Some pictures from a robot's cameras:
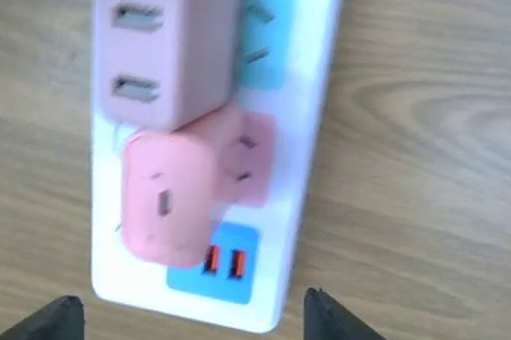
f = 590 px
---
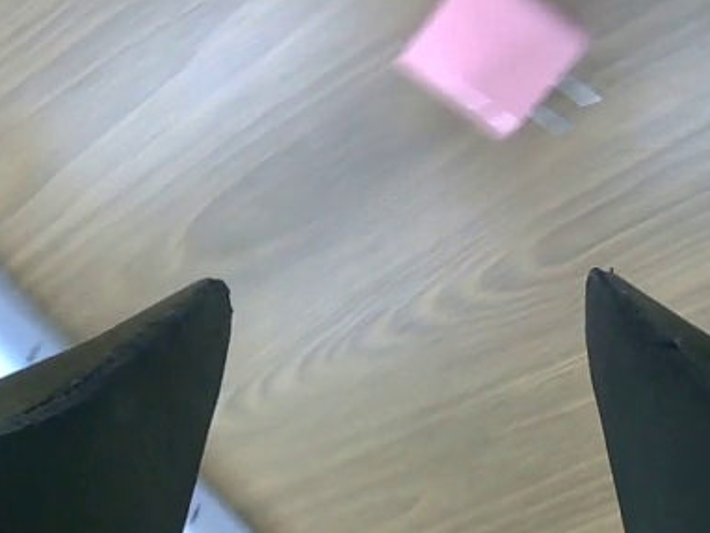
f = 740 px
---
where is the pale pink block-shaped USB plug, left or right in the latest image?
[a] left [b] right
b
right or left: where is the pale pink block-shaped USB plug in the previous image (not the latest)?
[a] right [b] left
b
